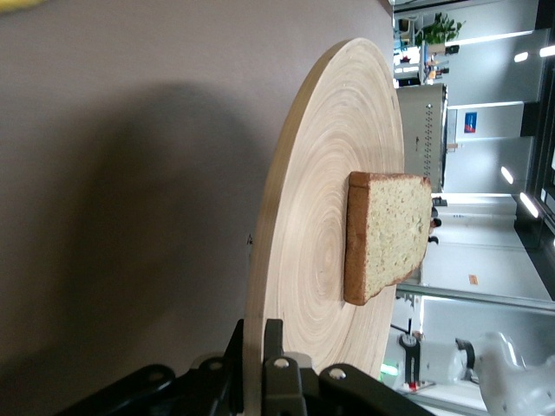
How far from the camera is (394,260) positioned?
1.040 ft

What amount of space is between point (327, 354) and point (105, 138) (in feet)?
0.710

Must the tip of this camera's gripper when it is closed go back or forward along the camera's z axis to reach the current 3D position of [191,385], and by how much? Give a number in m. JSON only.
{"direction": "back", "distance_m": 0.058}

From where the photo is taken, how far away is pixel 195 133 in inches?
9.11

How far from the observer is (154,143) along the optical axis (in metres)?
0.198

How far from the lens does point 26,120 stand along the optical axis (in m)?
0.134

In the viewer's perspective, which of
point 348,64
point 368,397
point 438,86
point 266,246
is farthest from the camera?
point 438,86

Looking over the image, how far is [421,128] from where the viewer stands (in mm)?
728

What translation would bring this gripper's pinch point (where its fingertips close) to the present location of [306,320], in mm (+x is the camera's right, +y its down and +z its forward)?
(28, 11, 63)

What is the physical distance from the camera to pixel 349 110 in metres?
0.232

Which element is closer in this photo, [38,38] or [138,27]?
[38,38]

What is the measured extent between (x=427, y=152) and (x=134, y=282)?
70.3 centimetres

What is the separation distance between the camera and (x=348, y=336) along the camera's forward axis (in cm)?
30.0

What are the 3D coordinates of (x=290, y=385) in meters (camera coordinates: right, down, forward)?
(0.003, 0.053, 0.103)

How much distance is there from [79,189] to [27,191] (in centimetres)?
2.2

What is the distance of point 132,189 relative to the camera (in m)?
0.183

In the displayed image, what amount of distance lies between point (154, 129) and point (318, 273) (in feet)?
0.477

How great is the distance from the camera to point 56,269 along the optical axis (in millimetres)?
147

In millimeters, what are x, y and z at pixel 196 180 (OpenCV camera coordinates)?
(-58, -22, 234)

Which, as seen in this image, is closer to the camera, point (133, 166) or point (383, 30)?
point (133, 166)

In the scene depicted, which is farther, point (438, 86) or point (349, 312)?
point (438, 86)

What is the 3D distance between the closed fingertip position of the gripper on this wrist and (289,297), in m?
0.039

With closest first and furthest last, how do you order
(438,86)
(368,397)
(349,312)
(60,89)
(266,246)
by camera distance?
(368,397) → (266,246) → (60,89) → (349,312) → (438,86)

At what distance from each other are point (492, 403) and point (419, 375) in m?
0.167

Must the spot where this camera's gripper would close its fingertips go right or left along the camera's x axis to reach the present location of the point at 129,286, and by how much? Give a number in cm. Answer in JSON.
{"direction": "left", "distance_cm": 7.2}

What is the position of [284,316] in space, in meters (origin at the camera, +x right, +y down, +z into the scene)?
(0.002, 0.060, 0.192)

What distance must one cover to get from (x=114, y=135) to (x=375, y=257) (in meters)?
0.221
